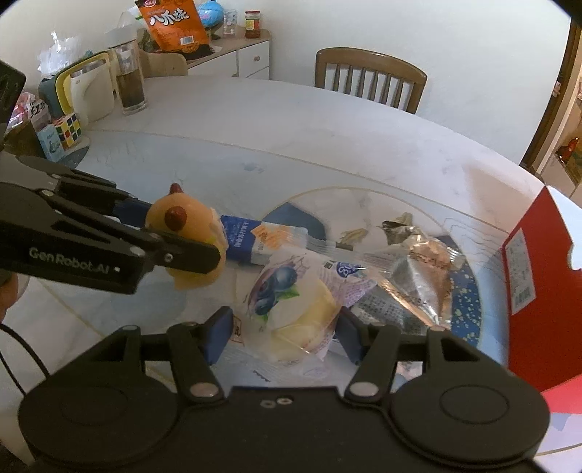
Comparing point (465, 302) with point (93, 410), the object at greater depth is point (465, 302).
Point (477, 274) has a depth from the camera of 24.8 cm.
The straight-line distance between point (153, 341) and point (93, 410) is 3.8 cm.
